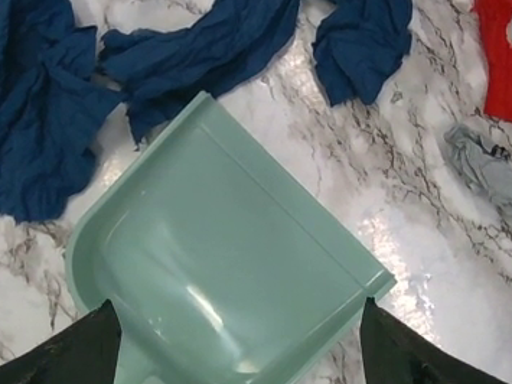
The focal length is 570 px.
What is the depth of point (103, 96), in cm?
27.5
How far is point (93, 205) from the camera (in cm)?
28.8
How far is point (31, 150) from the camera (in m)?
0.30
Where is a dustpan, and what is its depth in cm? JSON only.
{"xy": [214, 279], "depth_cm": 31.3}
